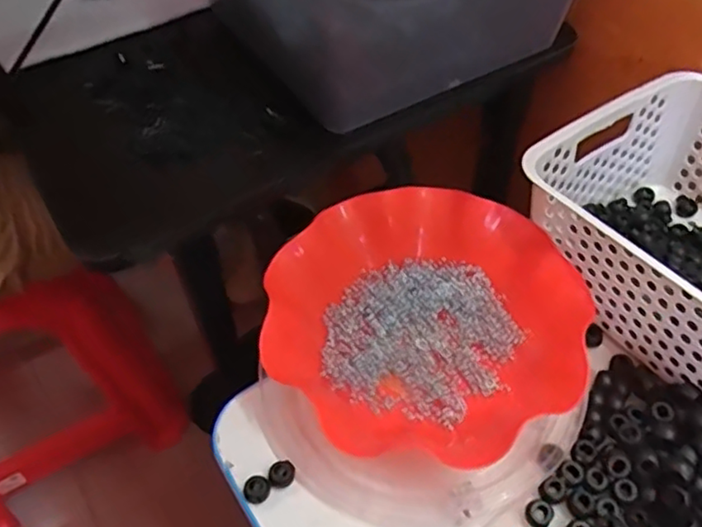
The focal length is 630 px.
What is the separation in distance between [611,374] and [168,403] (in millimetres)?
842

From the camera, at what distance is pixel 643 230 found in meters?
0.538

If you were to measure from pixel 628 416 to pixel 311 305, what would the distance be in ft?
0.785

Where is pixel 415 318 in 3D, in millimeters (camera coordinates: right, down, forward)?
(51, 43, 500)

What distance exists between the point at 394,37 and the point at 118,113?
0.840ft

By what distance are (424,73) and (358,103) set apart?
6.0cm

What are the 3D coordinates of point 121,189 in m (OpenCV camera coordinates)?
(-0.194, -0.063, 0.535)

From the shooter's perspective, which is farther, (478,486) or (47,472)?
(47,472)

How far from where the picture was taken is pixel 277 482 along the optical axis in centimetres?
43.1

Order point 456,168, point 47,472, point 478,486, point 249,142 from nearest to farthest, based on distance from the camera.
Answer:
point 478,486 → point 249,142 → point 456,168 → point 47,472

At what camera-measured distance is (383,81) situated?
505 mm

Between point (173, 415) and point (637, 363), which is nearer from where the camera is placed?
point (637, 363)

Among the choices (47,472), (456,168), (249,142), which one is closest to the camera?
(249,142)

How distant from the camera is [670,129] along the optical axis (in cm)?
55.6

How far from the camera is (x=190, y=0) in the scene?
719mm

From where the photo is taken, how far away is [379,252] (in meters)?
0.533

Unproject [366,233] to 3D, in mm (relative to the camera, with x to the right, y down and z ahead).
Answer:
(13, -25, 530)

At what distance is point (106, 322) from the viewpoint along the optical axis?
92.7 centimetres

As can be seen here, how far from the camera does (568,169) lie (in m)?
0.516

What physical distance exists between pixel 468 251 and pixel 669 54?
0.912 ft

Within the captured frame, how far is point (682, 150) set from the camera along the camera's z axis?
0.566 meters

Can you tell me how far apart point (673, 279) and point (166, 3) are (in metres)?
0.571

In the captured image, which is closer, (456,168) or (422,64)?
(422,64)
